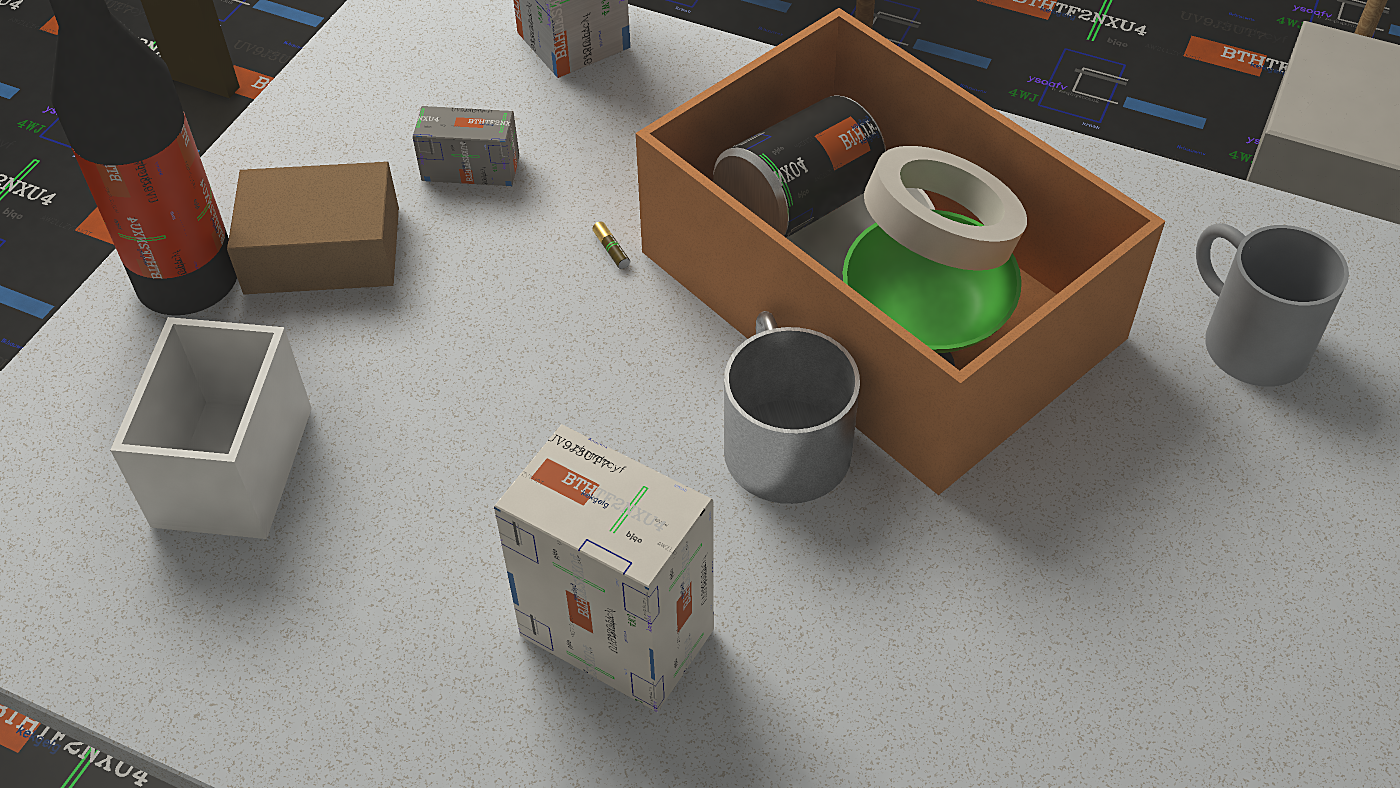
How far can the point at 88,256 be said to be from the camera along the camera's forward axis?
2.40 meters

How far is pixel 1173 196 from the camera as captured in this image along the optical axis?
1206mm

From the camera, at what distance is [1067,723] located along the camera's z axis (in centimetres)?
93.5

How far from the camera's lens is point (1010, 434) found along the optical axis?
1065 mm

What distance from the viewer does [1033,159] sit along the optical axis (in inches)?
42.50

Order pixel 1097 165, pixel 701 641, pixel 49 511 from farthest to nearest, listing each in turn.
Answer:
pixel 1097 165 → pixel 49 511 → pixel 701 641

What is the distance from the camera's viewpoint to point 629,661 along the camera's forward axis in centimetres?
91.0

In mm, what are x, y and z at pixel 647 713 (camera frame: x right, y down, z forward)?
(-32, 193, 942)

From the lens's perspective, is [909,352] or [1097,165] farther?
[1097,165]

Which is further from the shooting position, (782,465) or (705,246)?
(705,246)

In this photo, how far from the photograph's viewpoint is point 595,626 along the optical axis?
0.90 metres

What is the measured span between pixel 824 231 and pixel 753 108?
0.350 feet

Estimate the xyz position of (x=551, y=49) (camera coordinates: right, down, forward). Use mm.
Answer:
(-122, -282, 1279)

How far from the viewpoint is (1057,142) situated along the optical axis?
4.083 feet

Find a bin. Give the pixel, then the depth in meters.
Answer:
[206, 416], 1.080 meters

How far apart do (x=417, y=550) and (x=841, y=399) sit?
29.7 cm

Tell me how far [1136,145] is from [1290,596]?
1663mm

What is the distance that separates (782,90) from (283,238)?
0.38m
